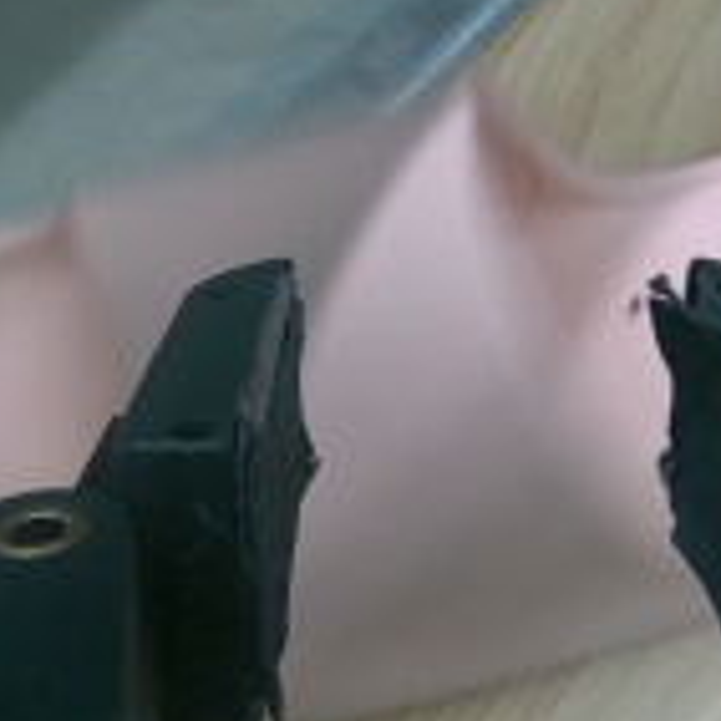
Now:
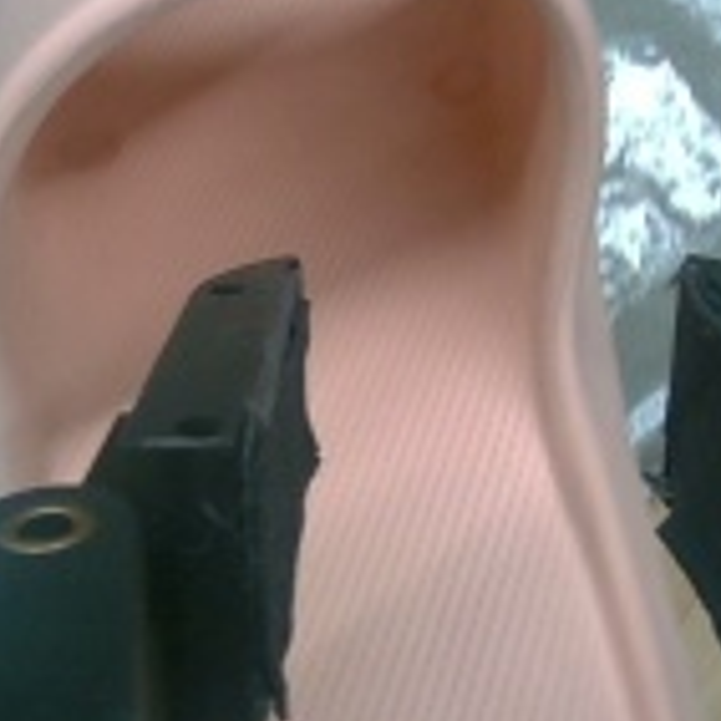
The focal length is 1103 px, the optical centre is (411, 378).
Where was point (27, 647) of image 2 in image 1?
on the gripper
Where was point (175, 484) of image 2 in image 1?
on the gripper
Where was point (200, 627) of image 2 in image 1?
on the gripper
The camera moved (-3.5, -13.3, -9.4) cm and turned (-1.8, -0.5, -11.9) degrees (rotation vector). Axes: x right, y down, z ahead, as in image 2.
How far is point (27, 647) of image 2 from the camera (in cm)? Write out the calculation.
Match in image 1: it moves with the camera, so can't triangulate
Estimated depth ≈ 6.5 cm
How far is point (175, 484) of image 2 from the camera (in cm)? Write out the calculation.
Match in image 1: it moves with the camera, so can't triangulate
Estimated depth ≈ 7.9 cm
